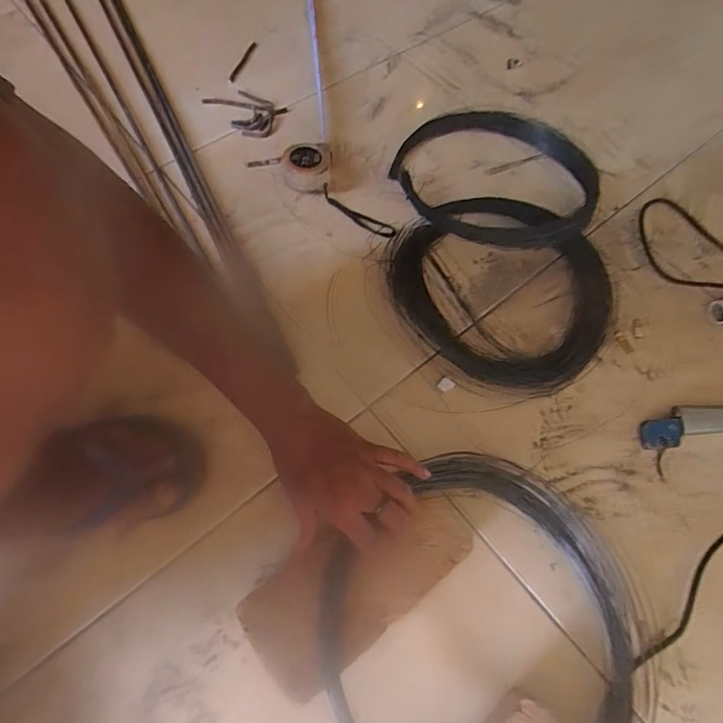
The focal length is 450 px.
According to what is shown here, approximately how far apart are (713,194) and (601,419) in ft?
1.349

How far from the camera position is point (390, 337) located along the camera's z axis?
0.538 meters

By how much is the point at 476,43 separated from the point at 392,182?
0.274 metres

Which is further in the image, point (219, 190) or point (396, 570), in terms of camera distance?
point (219, 190)

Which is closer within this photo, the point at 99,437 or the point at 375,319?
the point at 99,437

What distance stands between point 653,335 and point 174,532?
0.603 metres

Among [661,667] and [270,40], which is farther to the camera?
[270,40]

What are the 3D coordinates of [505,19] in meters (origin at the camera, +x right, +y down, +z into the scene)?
(0.228, -0.540, 0.719)

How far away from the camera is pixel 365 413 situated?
52.6cm

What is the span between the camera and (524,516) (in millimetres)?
484

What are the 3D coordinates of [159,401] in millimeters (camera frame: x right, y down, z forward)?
(-226, 45, 510)

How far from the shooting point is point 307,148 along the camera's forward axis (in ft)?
1.951

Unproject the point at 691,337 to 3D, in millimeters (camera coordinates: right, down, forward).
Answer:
(412, -30, 568)

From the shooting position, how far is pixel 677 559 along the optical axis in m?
0.469

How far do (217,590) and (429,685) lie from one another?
0.219 metres

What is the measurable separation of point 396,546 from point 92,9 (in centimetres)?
97.2

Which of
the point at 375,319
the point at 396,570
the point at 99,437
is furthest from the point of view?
the point at 375,319

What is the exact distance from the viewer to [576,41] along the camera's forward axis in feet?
2.243

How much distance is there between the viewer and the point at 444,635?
0.445 metres

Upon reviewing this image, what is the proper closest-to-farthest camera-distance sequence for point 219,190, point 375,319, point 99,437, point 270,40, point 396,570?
point 396,570, point 99,437, point 375,319, point 219,190, point 270,40

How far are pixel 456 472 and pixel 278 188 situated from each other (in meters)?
0.434

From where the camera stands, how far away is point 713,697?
426 millimetres

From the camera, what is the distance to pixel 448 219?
1.962ft
